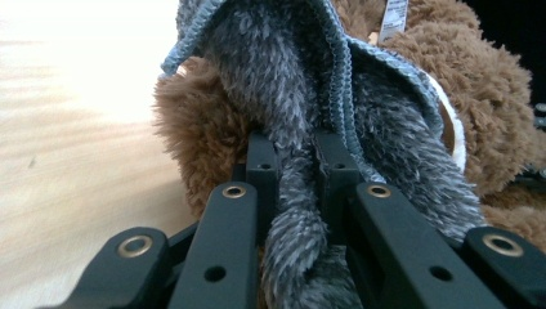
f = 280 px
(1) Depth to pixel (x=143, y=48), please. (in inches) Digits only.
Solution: 10.2
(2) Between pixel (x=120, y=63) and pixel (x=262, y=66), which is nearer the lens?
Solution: pixel (x=262, y=66)
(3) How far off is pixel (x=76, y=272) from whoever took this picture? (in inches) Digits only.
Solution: 5.0
